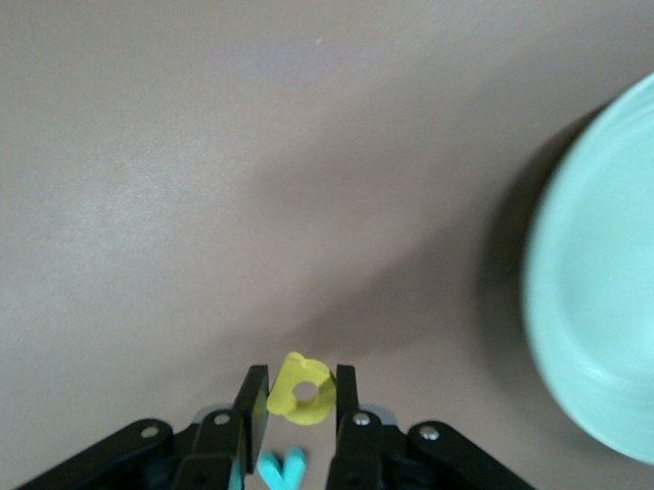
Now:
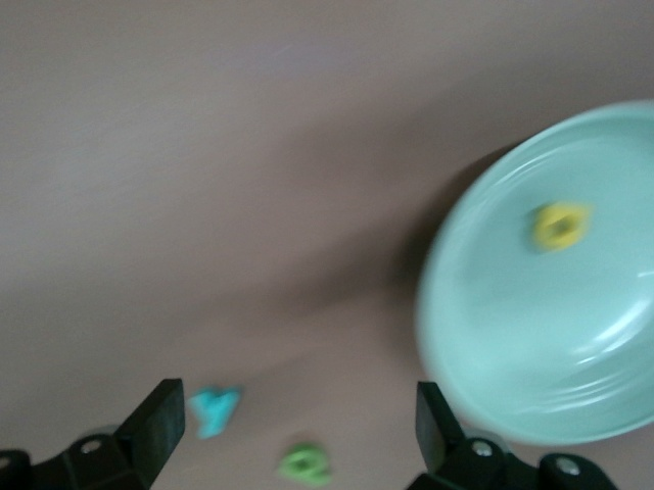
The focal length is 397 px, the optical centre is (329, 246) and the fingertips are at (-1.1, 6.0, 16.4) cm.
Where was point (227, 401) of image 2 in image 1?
[292, 473]
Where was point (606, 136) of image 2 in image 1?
out of view
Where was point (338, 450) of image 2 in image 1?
out of view
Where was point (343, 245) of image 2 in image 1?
[403, 263]
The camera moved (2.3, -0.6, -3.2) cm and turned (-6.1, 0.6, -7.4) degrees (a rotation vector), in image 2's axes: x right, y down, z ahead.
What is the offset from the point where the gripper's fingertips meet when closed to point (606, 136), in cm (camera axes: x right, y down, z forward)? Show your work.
Same point in image 1: out of view, so can't triangulate
Depth ≈ 20.6 cm
Right of the camera ≈ 14.6 cm
Down from the camera ≈ -5.8 cm
From the fingertips = (right, down, depth) − fingertips = (14.6, -5.8, 20.6) − (-1.1, 6.0, 16.4) = (15.7, -11.8, 4.2) cm
Between the fingers? no
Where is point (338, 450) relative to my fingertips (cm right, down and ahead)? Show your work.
Same point in image 1: out of view, so can't triangulate
Depth ≈ 26.9 cm
Right of the camera ≈ 0.6 cm
Down from the camera ≈ 14.0 cm
From the fingertips = (right, down, depth) − fingertips = (0.6, 14.0, 26.9) − (-1.1, 6.0, 16.4) = (1.7, 8.0, 10.5) cm
Between the fingers? no
